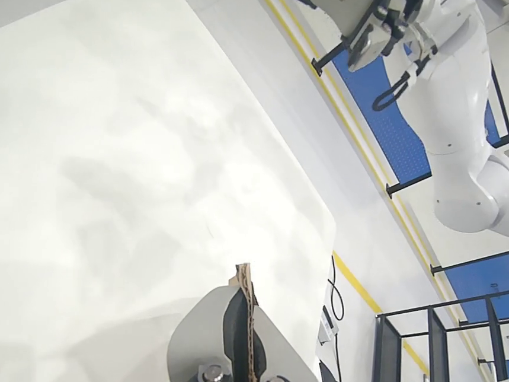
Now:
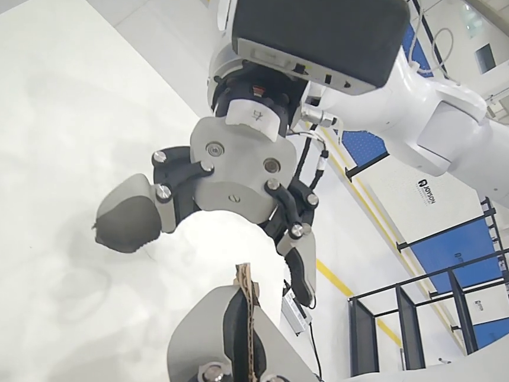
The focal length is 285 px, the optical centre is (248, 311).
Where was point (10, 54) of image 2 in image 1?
[108, 30]
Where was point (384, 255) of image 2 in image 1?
[417, 277]
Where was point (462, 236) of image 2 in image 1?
[500, 266]
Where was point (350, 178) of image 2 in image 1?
[390, 194]
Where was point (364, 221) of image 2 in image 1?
[400, 240]
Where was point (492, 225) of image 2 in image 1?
out of view
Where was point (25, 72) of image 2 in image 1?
[120, 48]
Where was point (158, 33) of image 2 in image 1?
[219, 36]
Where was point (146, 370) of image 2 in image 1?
hidden
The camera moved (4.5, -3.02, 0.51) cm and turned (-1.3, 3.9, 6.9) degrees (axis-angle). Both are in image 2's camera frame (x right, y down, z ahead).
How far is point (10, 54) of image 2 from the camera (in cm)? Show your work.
Same point in image 1: (108, 30)
Lens distortion: too large to triangulate
Depth by eye ≈ 30.4 cm
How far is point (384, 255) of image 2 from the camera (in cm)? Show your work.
Same point in image 1: (417, 277)
Lens distortion: small
Without the rotation = (417, 277) rotated by (1.3, -3.9, -6.9) degrees = (387, 253)
Parallax in x = 387 - 384 = 3 px, too small to triangulate
Depth by eye ≈ 344.6 cm
